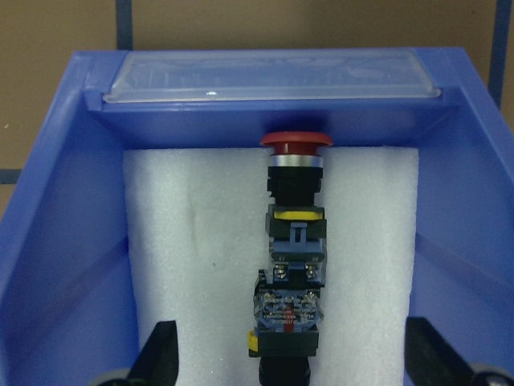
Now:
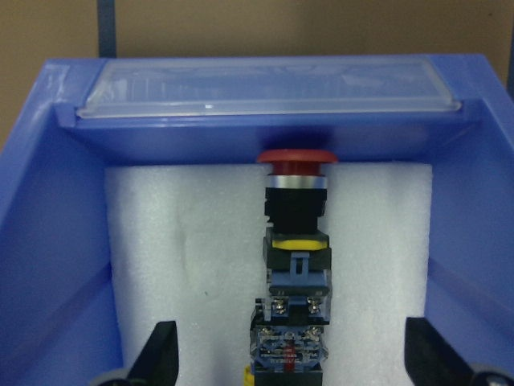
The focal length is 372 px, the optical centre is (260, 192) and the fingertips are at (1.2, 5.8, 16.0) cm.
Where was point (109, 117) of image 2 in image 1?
[131, 101]
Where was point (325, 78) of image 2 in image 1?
[322, 69]
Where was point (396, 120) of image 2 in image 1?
[383, 105]
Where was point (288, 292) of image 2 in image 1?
[288, 258]
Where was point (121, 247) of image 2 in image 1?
[137, 222]
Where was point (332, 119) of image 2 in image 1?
[327, 104]
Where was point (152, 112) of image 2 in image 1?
[169, 98]
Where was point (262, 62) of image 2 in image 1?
[265, 54]
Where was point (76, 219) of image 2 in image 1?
[100, 195]
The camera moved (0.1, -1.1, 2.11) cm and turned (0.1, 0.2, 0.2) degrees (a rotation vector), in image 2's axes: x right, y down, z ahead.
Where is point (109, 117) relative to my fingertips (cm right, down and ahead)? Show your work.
In image 1: (131, 101)
Lens distortion: small
With the camera's turn undone = (131, 101) rotated by (-0.1, -0.2, -0.2) degrees = (129, 102)
Parallax in x = 129 − 109 = 20 px
Pixels from centre = 129 − 260 = -131 px
Depth = (focal length × move right − pixels from centre × move ahead) ÷ parallax = (372 × 0.1 − (-131) × 2.11) ÷ 20 = (37.2 − (-276.41)) ÷ 20 = 313.61 ÷ 20 = 15.7 cm
Right of the camera = (x − centre x) × depth ÷ focal length = (109 − 260) × 15.7 ÷ 372 = -6.4 cm
Down from the camera = (y − centre y) × depth ÷ focal length = (117 − 192) × 15.7 ÷ 372 = -3.2 cm
From the fingertips = (right, down, depth) − fingertips = (-6.4, -3.2, 15.7) − (1.2, 5.8, 16.0) = (-7.6, -9.0, -0.3) cm
Between the fingers? no
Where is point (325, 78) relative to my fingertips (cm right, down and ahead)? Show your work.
In image 1: (322, 69)
Lens distortion: small
With the camera's turn undone = (322, 69) rotated by (-0.1, -0.2, -0.2) degrees = (320, 70)
Parallax in y = 70 − 78 = -8 px, too small to triangulate
Estimated depth ≈ 16.3 cm
Right of the camera = (x − centre x) × depth ÷ focal length = (325 − 260) × 16.3 ÷ 372 = 2.8 cm
Down from the camera = (y − centre y) × depth ÷ focal length = (78 − 192) × 16.3 ÷ 372 = -5.0 cm
From the fingertips = (right, down, depth) − fingertips = (2.8, -5.0, 16.3) − (1.2, 5.8, 16.0) = (1.6, -10.8, 0.3) cm
Between the fingers? no
